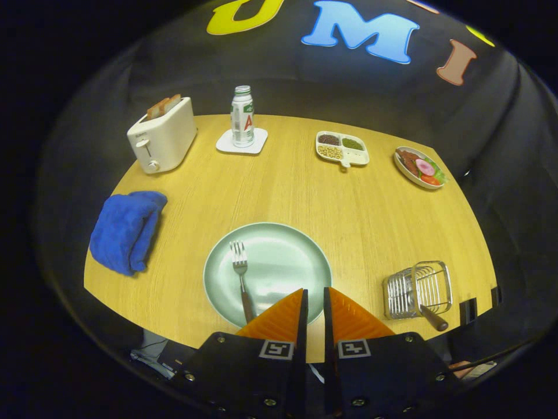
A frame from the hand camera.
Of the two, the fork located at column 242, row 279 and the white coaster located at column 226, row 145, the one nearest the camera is the fork.
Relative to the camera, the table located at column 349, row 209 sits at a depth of 384 mm.
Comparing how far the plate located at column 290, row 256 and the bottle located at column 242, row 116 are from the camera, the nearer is the plate.
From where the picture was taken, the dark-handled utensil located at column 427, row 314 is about 132 mm away.
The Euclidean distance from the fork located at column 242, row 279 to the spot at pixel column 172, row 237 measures 175 mm.
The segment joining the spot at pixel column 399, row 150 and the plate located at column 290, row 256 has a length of 529 mm.
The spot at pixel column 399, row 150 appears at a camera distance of 500 mm.
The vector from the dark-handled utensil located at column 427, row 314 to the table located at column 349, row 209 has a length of 292 mm.
